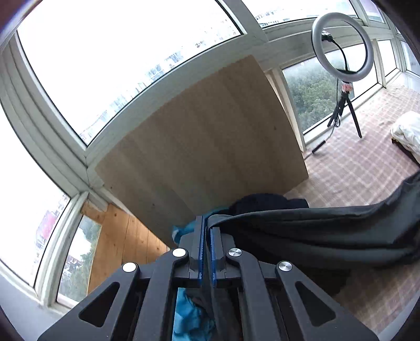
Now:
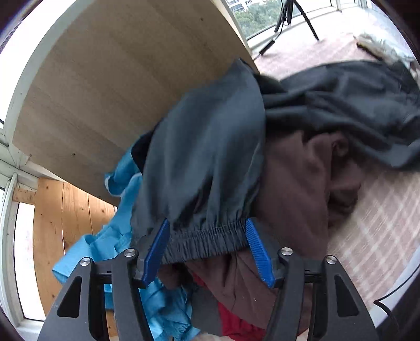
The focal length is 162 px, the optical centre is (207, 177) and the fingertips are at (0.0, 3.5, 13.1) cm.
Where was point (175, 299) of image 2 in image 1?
[204, 325]
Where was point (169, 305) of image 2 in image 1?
[200, 328]
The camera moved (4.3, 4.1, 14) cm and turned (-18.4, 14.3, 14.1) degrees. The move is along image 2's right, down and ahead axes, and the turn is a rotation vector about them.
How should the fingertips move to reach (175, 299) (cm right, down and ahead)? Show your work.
Same point in image 1: (204, 325)
Lens distortion: too large to triangulate
Estimated depth: about 21.2 cm
Right of the camera: about -5.5 cm
Down from the camera: about 20.5 cm
From the fingertips = (right, down, depth) - fingertips = (-5.5, 20.5, 21.2) - (0.0, 3.5, 13.1) = (-5.5, 17.0, 8.1) cm
Would closing now pinch that exact spot? no
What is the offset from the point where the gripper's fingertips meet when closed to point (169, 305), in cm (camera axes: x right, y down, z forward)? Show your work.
Same point in image 1: (200, 328)
Lens distortion: too large to triangulate
Estimated depth: about 20.0 cm
Right of the camera: about -6.3 cm
Down from the camera: about 21.2 cm
From the fingertips = (right, down, depth) - fingertips = (-6.3, 21.2, 20.0) - (0.0, 3.5, 13.1) = (-6.3, 17.7, 6.9) cm
Would closing now pinch that exact spot? no
